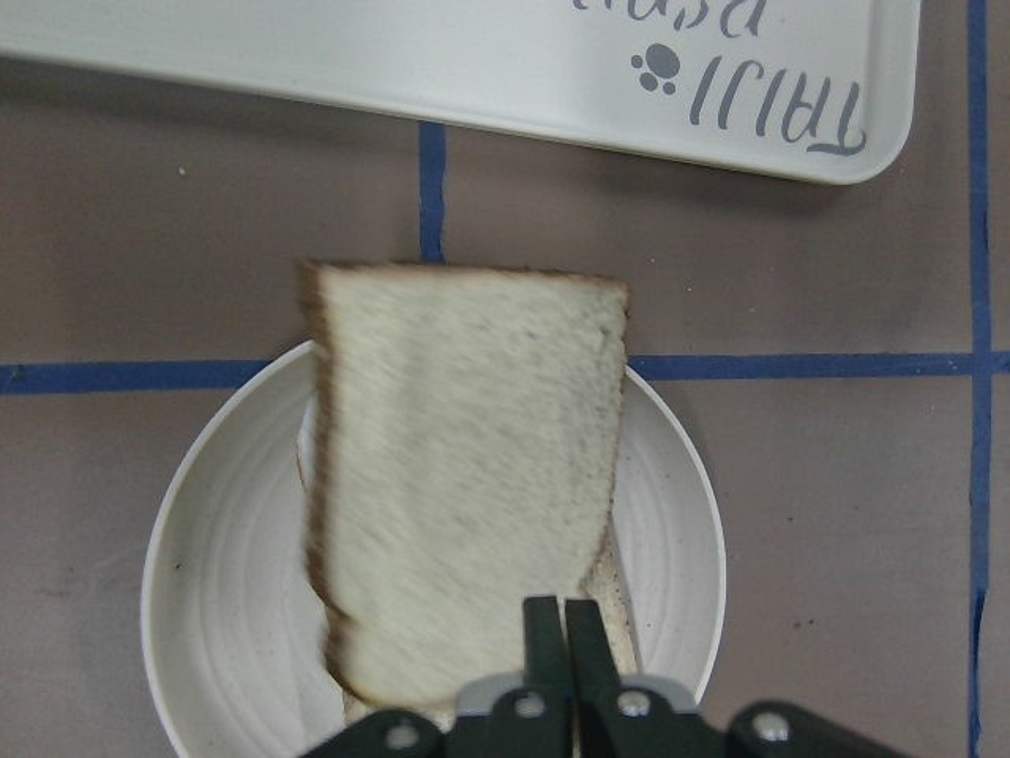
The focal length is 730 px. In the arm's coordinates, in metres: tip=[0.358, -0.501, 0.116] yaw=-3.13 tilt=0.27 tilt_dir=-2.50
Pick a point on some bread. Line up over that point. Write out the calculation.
Bread: pixel (467, 394)
Where the gripper would land: (504, 581)
Error right in the picture ≈ -0.010 m
Error up in the picture ≈ 0.056 m
Picture right, in the arm's axes = (cos(yaw), sin(yaw)) = (cos(-3.13), sin(-3.13)) = (-1.000, -0.012)
Picture up, in the arm's axes = (-sin(yaw), cos(yaw)) = (0.012, -1.000)
Move = error right × picture right + error up × picture up = -0.010 × (-1.000, -0.012) + 0.056 × (0.012, -1.000) = (0.011, -0.056) m
New position = tip + move = (0.358, -0.501) + (0.011, -0.056) = (0.369, -0.557) m
Length of the move = √(0.011² + (-0.056)²) = 0.057 m
Lined up before moving (within 0.02 m)? 0.057 ≥ 0.02, so no
